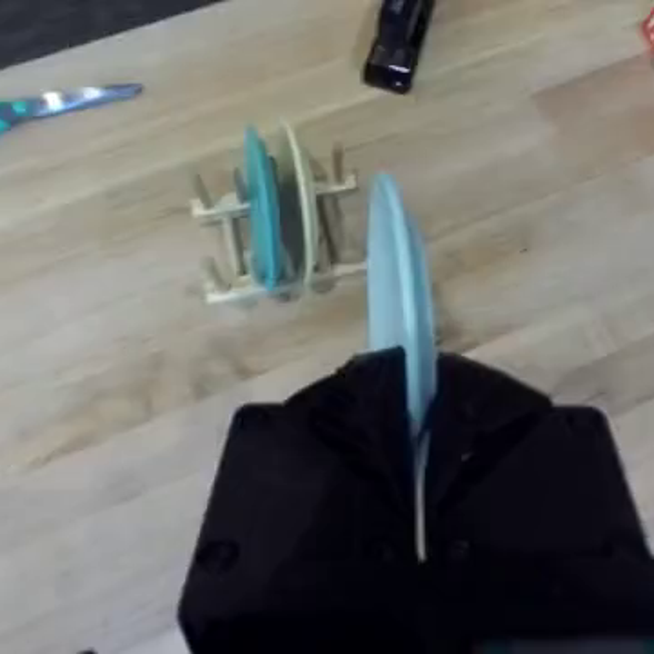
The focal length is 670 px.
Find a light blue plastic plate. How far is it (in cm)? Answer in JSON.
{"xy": [260, 171], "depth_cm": 40.3}
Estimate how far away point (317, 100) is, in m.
0.554
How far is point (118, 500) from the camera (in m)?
0.459
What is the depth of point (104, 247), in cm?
50.5
